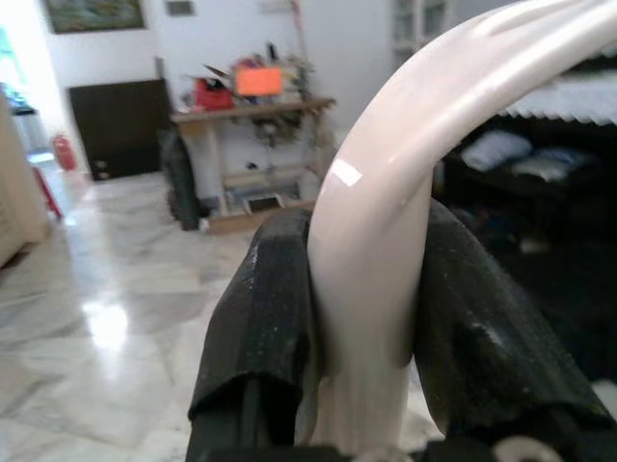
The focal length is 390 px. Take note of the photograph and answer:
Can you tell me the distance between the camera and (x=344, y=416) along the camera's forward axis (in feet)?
0.272

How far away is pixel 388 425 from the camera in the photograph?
8.9 centimetres

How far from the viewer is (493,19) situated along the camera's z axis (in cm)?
7.8

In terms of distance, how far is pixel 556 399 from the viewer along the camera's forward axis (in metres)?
0.073

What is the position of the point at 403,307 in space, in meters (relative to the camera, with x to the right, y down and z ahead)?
(0.016, 0.015, 0.067)

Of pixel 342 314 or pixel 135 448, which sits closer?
pixel 342 314

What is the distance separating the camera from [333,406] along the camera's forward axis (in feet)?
0.268

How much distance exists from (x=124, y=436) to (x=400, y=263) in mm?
1174

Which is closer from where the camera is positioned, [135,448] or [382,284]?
[382,284]

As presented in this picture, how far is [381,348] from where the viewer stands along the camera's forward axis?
71 mm

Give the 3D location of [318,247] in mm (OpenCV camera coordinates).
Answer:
(1, 4, 66)

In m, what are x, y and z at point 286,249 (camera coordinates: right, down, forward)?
(-0.004, 0.005, 0.073)

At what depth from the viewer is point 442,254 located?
0.067 m

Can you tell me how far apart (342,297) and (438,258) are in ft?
0.057

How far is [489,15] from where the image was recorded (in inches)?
3.12

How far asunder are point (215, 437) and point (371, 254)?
0.049 metres

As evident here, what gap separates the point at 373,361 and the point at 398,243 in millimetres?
26

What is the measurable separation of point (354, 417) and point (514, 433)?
0.032 meters

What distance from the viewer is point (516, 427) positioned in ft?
0.252

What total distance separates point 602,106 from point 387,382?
4.590 feet
